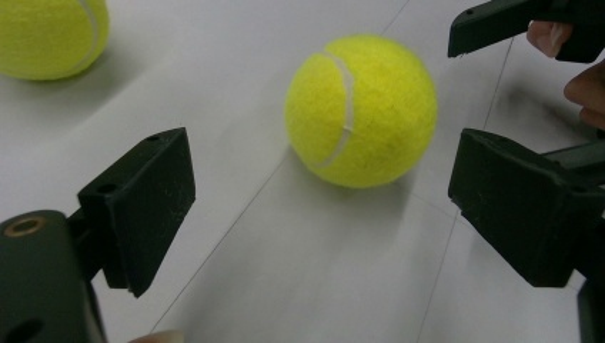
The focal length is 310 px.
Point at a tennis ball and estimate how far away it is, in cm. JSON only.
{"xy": [360, 110], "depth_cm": 11.1}
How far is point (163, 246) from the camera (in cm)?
8.0
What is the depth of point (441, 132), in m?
0.196
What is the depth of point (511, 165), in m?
0.074
